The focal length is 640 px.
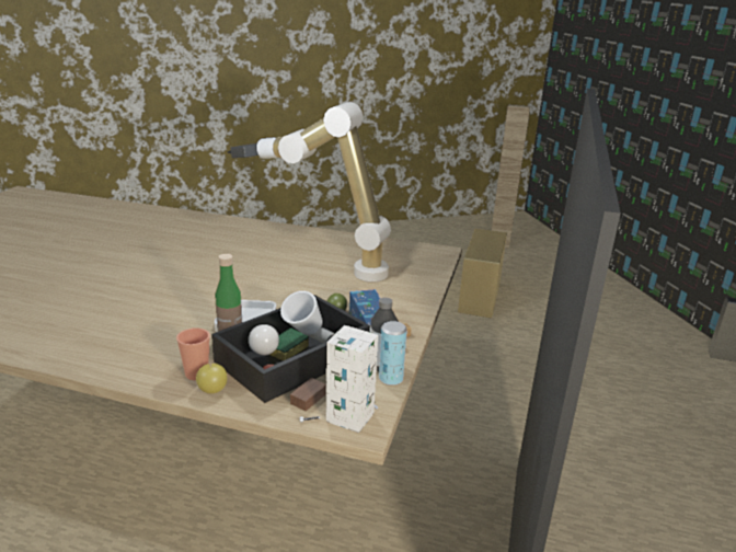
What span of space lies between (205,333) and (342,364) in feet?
1.179

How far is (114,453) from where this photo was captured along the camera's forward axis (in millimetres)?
2361

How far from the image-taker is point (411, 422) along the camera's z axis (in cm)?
261.8

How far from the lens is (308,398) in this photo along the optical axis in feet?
4.246

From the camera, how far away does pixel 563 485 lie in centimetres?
234.1

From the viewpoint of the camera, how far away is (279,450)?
7.957 ft

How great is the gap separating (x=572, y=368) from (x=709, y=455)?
6.230 ft

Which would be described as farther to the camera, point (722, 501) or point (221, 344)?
point (722, 501)

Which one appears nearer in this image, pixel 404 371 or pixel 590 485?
pixel 404 371

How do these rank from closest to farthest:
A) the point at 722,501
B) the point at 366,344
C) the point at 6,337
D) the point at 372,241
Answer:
the point at 366,344 → the point at 6,337 → the point at 372,241 → the point at 722,501

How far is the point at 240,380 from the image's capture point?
4.481 feet

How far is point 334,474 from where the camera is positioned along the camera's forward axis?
7.633 feet

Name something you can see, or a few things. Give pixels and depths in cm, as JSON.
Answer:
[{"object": "cup", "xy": [193, 352], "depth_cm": 133.3}, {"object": "sponge", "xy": [290, 344], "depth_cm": 146.4}, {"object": "box", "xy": [351, 378], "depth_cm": 119.9}]

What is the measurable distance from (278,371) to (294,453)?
1206 millimetres

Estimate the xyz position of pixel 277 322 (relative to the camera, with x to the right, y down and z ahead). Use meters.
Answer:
(-0.218, 0.112, 1.527)

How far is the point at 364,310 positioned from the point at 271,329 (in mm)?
251

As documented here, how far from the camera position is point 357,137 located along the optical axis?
1.723 meters

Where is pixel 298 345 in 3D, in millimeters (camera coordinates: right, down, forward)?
(-162, 162, 1476)
